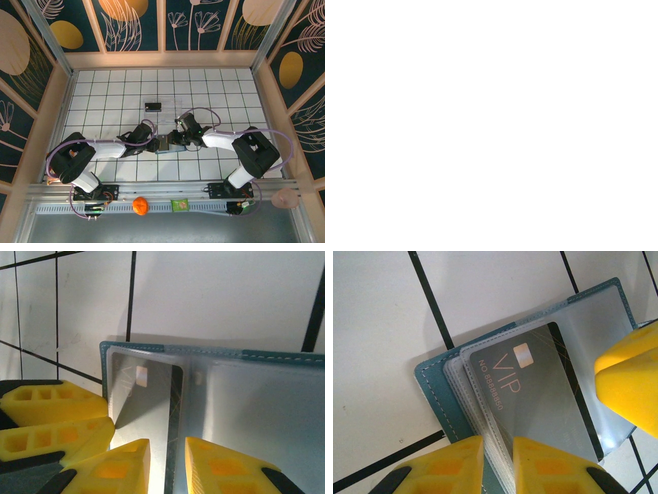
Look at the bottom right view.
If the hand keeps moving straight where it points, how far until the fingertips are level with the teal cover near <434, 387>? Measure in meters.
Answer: 0.008m
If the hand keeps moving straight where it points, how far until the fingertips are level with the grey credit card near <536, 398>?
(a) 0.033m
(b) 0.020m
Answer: (b)
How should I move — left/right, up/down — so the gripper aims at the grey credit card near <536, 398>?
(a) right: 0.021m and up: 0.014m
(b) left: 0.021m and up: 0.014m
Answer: (a)
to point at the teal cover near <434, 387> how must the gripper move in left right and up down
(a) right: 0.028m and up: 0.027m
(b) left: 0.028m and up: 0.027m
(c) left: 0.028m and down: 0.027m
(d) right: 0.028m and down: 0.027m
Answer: (b)
